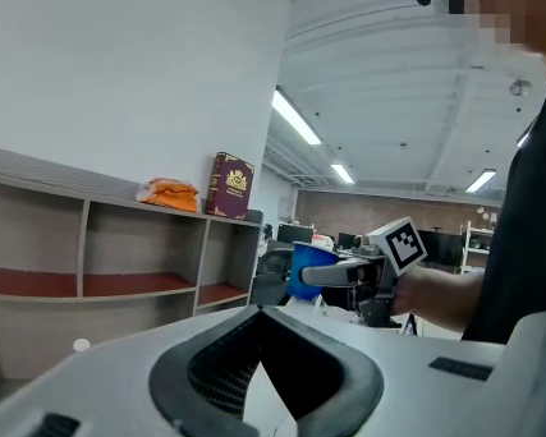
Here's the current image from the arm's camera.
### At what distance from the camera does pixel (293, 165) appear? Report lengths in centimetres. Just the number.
421.4

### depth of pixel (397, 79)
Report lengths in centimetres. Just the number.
159.0

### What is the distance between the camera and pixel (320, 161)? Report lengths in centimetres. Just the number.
411.1

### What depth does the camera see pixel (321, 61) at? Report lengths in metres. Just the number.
1.586

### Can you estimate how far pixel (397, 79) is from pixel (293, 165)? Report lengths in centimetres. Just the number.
277.8

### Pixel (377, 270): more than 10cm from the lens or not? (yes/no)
yes

